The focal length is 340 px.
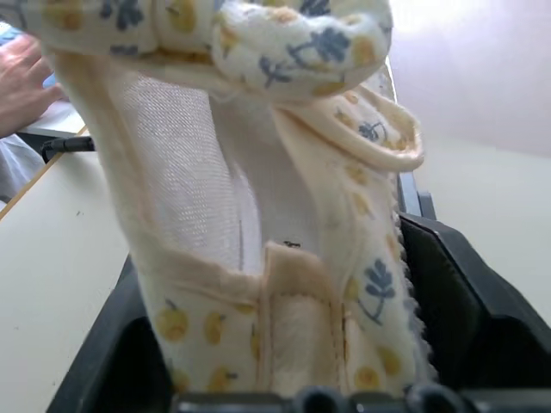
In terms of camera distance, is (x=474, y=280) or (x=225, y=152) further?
(x=225, y=152)

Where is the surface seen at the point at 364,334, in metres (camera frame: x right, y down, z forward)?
(0.017, 0.024, 0.063)

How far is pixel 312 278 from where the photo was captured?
6.9cm

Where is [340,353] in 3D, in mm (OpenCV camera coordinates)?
(13, 29, 68)

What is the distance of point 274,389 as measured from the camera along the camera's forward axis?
6.6 centimetres

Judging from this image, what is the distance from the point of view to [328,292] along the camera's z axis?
2.68 inches

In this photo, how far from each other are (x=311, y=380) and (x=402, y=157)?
0.05m

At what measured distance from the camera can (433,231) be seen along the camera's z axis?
7.0 cm

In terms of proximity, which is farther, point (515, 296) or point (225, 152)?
point (225, 152)

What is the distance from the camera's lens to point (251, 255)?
0.08 meters

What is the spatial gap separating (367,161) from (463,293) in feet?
0.10

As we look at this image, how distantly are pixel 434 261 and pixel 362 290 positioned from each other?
0.058 ft

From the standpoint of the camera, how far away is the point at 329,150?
65 millimetres

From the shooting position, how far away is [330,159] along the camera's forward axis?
64 millimetres

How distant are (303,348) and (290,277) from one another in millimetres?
14

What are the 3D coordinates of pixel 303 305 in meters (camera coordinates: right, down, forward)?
(0.006, 0.020, 0.069)

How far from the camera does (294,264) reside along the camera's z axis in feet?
0.23

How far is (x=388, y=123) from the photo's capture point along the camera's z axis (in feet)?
0.25

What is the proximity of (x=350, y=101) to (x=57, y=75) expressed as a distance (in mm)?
55
